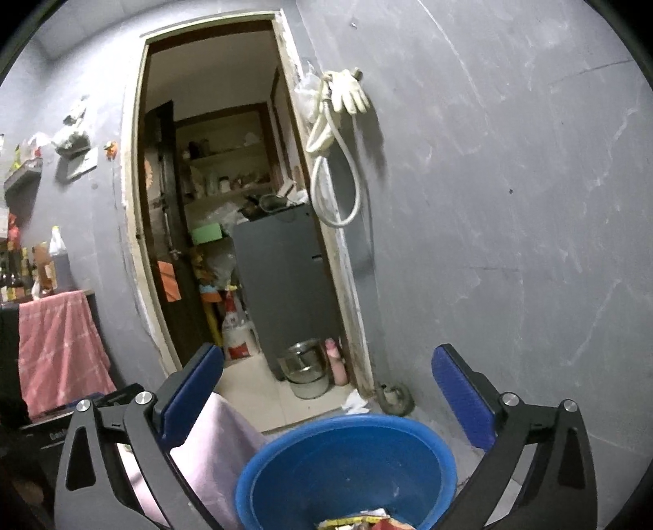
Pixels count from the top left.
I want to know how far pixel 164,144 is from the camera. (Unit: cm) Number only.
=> 135.6
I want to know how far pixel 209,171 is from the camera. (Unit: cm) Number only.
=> 189.9
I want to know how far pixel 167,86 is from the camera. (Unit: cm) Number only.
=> 117.8
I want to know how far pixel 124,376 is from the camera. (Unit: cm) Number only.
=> 66.6
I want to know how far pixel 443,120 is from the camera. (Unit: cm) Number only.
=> 41.5
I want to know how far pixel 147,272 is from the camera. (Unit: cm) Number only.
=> 73.1
